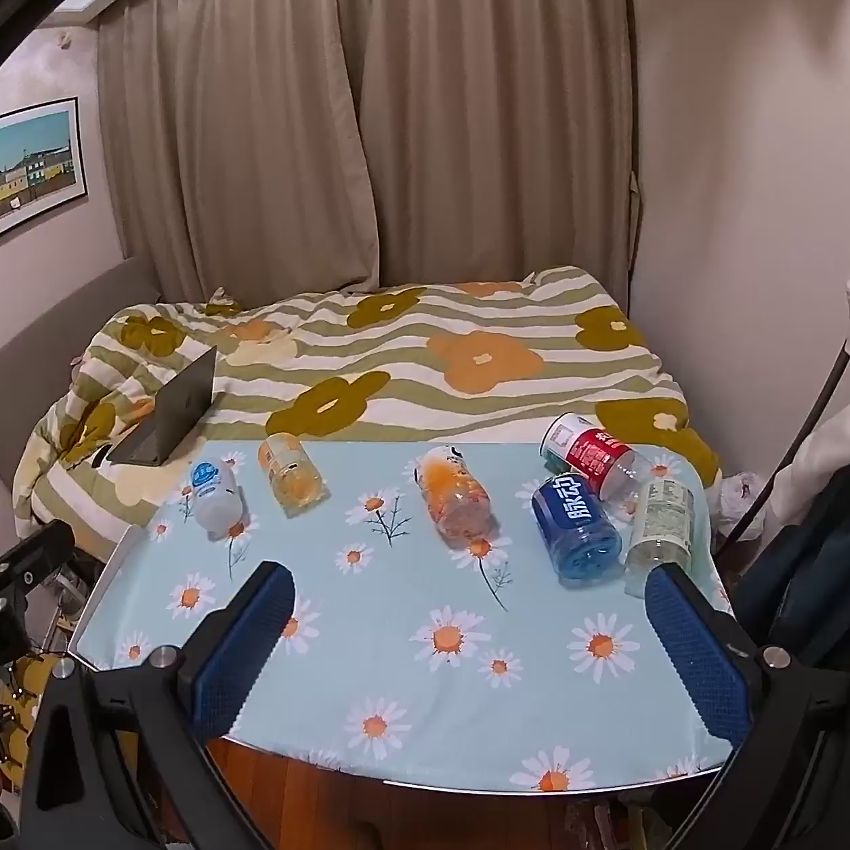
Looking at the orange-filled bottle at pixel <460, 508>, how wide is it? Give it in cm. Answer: around 5.6 centimeters
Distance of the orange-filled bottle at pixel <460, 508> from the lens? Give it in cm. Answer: around 39.1 centimeters
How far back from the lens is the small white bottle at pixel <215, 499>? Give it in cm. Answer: around 40.7 centimeters
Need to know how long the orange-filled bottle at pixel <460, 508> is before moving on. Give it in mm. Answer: around 101 millimeters
